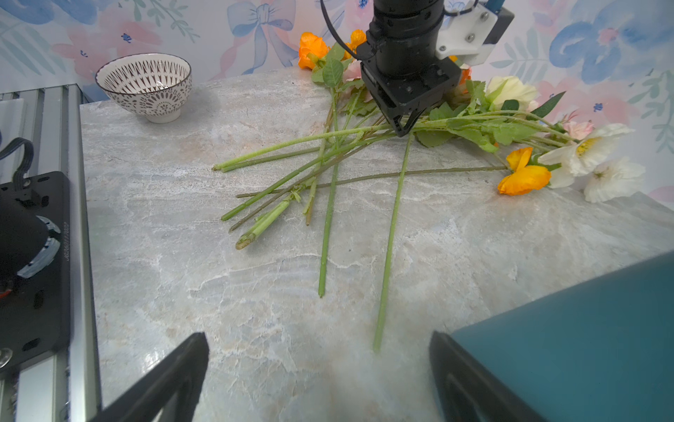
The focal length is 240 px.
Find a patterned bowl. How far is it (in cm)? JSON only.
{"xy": [146, 82], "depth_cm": 36.2}
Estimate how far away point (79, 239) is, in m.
0.239
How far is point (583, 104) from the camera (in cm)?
41.7
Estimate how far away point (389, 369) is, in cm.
19.9
